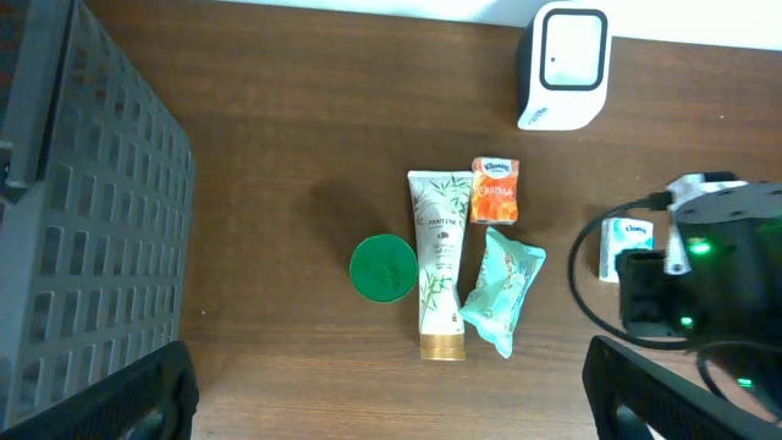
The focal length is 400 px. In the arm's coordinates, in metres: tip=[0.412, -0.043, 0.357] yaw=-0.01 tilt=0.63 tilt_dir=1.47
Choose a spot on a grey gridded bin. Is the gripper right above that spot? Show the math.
Grey gridded bin: at (95, 224)
Where the gripper would land: (371, 305)
Offset right in the image ≈ -0.191 m
Offset up in the image ≈ 0.059 m
Image right, in the arm's axes = (cos(yaw), sin(yaw)) = (cos(-0.01), sin(-0.01)) = (1.000, -0.010)
Image up, in the arm's axes = (-sin(yaw), cos(yaw)) = (0.010, 1.000)
Move = offset right * image right + offset up * image up = -0.191 * (1.000, -0.010) + 0.059 * (0.010, 1.000) = (-0.190, 0.061) m
Target = tip + move = (0.412, -0.043) + (-0.190, 0.061) = (0.222, 0.018) m
Length of the move = sqrt((-0.190)^2 + 0.061^2) = 0.200 m
Lined up (within 0.02 m)? 0.200 >= 0.02, so no
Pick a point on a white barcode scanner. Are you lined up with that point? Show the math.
White barcode scanner: at (563, 55)
Where the gripper would land: (371, 305)
Offset right in the image ≈ 0.206 m
Offset up in the image ≈ 0.274 m
Image right, in the arm's axes = (cos(yaw), sin(yaw)) = (cos(-0.01), sin(-0.01)) = (1.000, -0.010)
Image up, in the arm's axes = (-sin(yaw), cos(yaw)) = (0.010, 1.000)
Move = offset right * image right + offset up * image up = 0.206 * (1.000, -0.010) + 0.274 * (0.010, 1.000) = (0.209, 0.272) m
Target = tip + move = (0.412, -0.043) + (0.209, 0.272) = (0.621, 0.229) m
Length of the move = sqrt(0.209^2 + 0.272^2) = 0.343 m
Lined up (within 0.02 m)? 0.343 >= 0.02, so no
